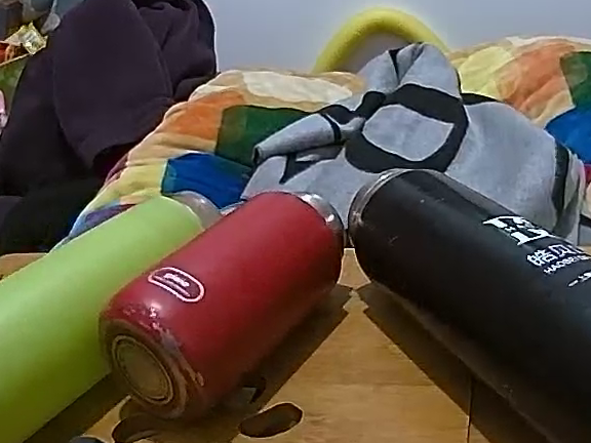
Should the camera swing right or left to bring the red bottle near [184, 331] toward the centre of the view?
a. left
b. right
Answer: a. left
Which direction, left or right, would a camera pan that heads toward the grey cloth near [411, 118]?
a. left
b. right
Answer: b. right
To bring the red bottle near [184, 331] to the middle of the view, should the viewport pan left or right?
a. left
b. right
Answer: a. left
